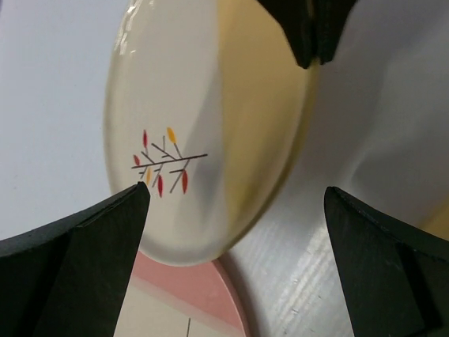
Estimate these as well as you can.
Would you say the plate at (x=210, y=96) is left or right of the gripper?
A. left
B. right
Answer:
A
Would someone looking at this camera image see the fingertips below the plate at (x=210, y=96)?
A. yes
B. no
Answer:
A
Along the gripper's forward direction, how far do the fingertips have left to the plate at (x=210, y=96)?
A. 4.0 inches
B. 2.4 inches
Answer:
B
